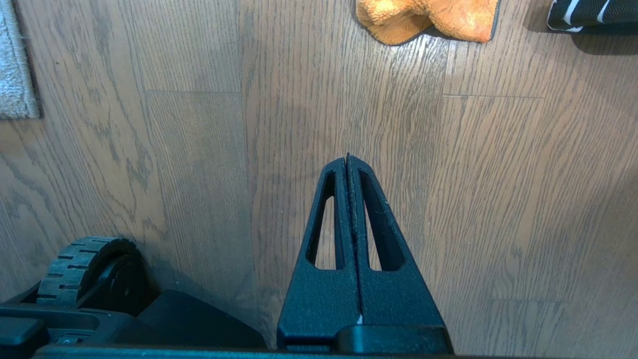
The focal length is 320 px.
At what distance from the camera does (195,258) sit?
0.504m

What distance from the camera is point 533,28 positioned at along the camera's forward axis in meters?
0.375

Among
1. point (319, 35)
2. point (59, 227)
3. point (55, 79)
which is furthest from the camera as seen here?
point (59, 227)

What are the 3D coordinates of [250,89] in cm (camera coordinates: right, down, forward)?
(-8.8, -11.0, 41.0)

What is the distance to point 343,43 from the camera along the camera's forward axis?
38.7 cm

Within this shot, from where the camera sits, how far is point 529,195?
0.448 metres

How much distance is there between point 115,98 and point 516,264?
0.620 metres

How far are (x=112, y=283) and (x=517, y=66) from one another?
58.8cm

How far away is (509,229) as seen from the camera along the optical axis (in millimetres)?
467

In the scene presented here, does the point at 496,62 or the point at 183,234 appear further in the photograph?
the point at 183,234

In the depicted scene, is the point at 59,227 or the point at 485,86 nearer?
the point at 485,86

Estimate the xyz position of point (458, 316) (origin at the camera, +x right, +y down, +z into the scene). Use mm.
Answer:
(228, 232, 524)

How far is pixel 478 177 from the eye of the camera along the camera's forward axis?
44.1 cm

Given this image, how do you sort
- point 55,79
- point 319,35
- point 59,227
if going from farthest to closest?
1. point 59,227
2. point 55,79
3. point 319,35

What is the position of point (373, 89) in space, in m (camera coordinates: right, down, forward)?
(0.066, -0.109, 0.405)

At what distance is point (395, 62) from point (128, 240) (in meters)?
0.470

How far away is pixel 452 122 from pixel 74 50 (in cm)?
48.9

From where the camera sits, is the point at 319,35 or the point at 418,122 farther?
the point at 418,122

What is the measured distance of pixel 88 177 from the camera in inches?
18.31

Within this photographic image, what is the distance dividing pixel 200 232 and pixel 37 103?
274 millimetres

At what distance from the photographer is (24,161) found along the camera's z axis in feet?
1.513

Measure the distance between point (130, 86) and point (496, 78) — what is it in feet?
1.522

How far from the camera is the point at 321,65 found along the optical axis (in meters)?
0.397
